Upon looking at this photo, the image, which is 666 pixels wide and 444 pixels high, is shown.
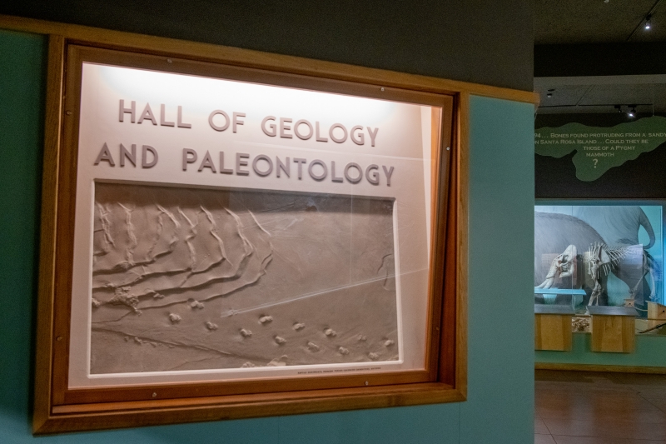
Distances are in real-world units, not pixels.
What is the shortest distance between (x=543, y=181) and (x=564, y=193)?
0.36 m

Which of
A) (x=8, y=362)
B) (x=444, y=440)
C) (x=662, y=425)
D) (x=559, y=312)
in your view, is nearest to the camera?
(x=8, y=362)

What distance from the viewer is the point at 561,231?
355 inches

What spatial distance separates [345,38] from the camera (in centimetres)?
199

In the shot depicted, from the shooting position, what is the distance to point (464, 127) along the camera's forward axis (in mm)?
2113

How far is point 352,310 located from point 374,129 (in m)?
0.72

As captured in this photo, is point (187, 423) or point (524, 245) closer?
point (187, 423)

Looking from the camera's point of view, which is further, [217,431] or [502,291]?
[502,291]

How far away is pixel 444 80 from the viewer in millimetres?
2092

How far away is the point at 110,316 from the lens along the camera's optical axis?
174cm

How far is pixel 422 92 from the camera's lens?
6.85ft

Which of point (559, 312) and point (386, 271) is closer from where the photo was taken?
point (386, 271)

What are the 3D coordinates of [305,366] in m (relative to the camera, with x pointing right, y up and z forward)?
(-0.10, -0.54, 1.96)

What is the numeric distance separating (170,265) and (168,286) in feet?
0.24

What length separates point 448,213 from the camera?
2.12 meters

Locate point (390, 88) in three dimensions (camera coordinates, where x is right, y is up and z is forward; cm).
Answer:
(23, 52, 204)

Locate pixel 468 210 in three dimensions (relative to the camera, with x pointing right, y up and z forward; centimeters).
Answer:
(54, 5, 210)

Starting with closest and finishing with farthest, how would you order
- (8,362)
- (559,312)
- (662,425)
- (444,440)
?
(8,362)
(444,440)
(662,425)
(559,312)

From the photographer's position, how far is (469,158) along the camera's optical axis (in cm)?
212

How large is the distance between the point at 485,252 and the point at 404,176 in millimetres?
455

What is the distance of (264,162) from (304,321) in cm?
62

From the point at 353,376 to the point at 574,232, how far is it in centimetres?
811

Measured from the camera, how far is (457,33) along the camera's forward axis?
214 centimetres
